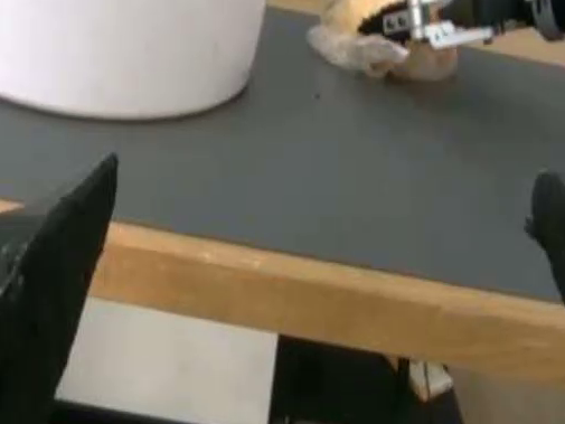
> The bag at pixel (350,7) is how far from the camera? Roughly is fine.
~42 cm.
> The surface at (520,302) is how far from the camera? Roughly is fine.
~23 cm.
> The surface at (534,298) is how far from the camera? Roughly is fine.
~23 cm.
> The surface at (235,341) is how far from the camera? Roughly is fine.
~110 cm.
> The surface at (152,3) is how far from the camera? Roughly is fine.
~26 cm.
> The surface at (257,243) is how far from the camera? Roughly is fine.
~23 cm.
